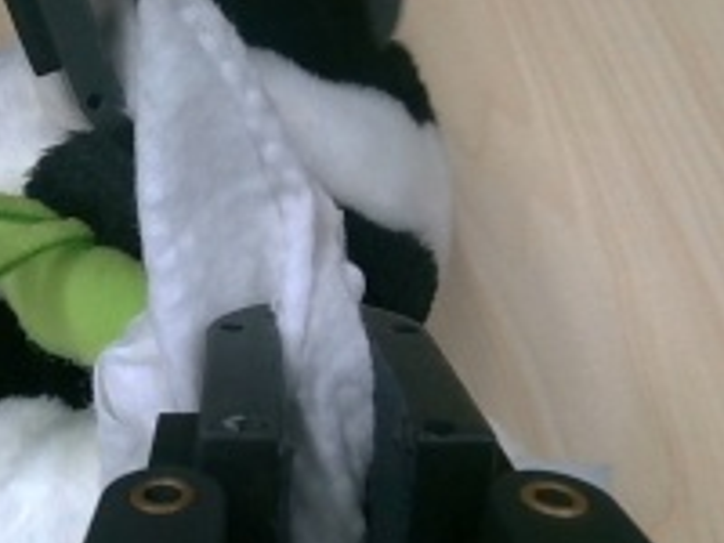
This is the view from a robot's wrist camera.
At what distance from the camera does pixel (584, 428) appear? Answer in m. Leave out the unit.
0.240
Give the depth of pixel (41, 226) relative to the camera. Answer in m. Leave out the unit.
0.141
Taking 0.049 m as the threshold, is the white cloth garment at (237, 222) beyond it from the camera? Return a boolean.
true
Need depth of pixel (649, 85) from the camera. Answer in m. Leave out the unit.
0.295
